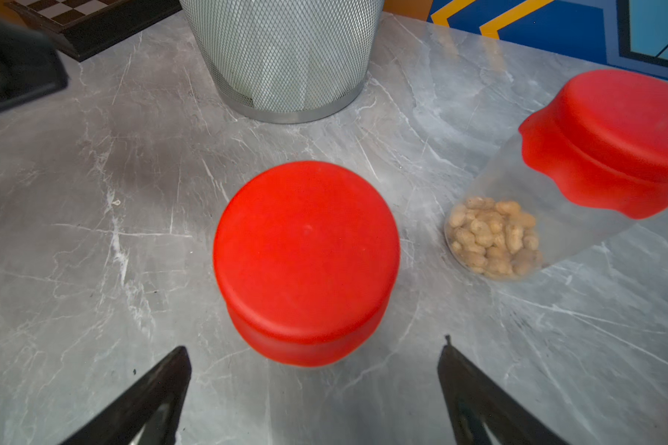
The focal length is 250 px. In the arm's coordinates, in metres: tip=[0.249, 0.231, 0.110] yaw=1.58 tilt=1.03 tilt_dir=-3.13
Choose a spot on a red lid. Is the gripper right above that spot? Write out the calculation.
Red lid: at (308, 249)
Going straight down, the gripper lands at: (315, 359)
Offset right in the image ≈ -0.002 m
Offset up in the image ≈ 0.028 m
Image right, in the arm's axes = (cos(yaw), sin(yaw)) = (cos(1.58), sin(1.58)) = (-0.009, 1.000)
Image up, in the arm's axes = (-sin(yaw), cos(yaw)) = (-1.000, -0.009)
Move = offset right * image right + offset up * image up = -0.002 * (-0.009, 1.000) + 0.028 * (-1.000, -0.009) = (-0.028, -0.002) m
New position = tip + move = (0.249, 0.231) + (-0.028, -0.002) = (0.221, 0.229) m
Distance to move = sqrt((-0.028)^2 + (-0.002)^2) = 0.028 m
Lined up (within 0.02 m)? 0.028 >= 0.02, so no
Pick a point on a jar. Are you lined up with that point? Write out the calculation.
Jar: at (582, 175)
Going straight down, the gripper lands at: (315, 359)
Offset right in the image ≈ 0.127 m
Offset up in the image ≈ 0.070 m
Image right, in the arm's axes = (cos(yaw), sin(yaw)) = (cos(1.58), sin(1.58)) = (-0.009, 1.000)
Image up, in the arm's axes = (-sin(yaw), cos(yaw)) = (-1.000, -0.009)
Move = offset right * image right + offset up * image up = 0.127 * (-0.009, 1.000) + 0.070 * (-1.000, -0.009) = (-0.071, 0.126) m
New position = tip + move = (0.249, 0.231) + (-0.071, 0.126) = (0.178, 0.357) m
Distance to move = sqrt((-0.071)^2 + 0.126^2) = 0.145 m
Lined up (within 0.02 m)? 0.145 >= 0.02, so no
